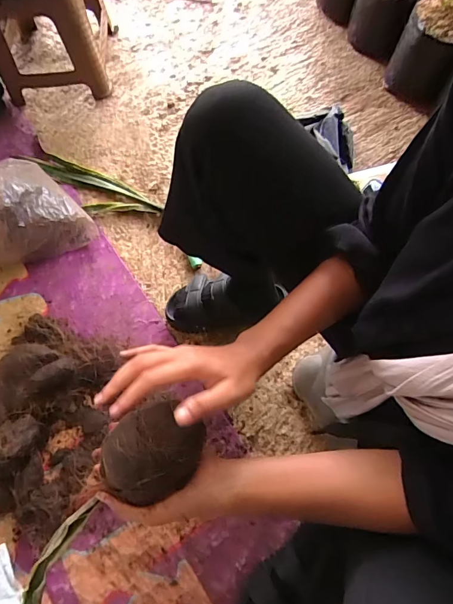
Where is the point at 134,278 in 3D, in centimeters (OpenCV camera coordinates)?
(-19.3, -5.0, 80.7)

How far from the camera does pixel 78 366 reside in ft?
2.31

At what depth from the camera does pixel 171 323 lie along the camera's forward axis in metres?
0.76

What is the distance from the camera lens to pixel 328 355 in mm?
641

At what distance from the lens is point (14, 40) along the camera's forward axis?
1036 millimetres

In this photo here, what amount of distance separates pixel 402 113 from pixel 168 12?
68.3 cm

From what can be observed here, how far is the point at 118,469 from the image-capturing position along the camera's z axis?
34.5 centimetres

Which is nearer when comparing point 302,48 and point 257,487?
point 257,487

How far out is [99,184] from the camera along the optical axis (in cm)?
86.3

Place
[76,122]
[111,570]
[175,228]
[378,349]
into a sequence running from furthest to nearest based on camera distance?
[76,122]
[111,570]
[175,228]
[378,349]

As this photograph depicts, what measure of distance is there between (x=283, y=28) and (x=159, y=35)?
331 millimetres

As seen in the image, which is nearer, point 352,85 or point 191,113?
point 191,113

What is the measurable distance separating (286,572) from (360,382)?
310 mm

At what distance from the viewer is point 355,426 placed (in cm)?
52.1

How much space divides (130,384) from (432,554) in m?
0.29

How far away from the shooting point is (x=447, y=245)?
29.6cm

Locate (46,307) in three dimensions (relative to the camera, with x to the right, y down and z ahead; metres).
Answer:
(-0.366, 0.011, 0.782)

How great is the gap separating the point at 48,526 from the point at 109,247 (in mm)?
522

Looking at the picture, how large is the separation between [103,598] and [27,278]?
0.59 m

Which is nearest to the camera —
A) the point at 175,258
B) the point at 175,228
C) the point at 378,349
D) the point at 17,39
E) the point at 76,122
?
the point at 378,349

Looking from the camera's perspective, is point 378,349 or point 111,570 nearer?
point 378,349

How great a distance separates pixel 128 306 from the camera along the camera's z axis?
30.94 inches

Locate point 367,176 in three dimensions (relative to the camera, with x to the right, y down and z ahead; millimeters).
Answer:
(273, -247, 770)
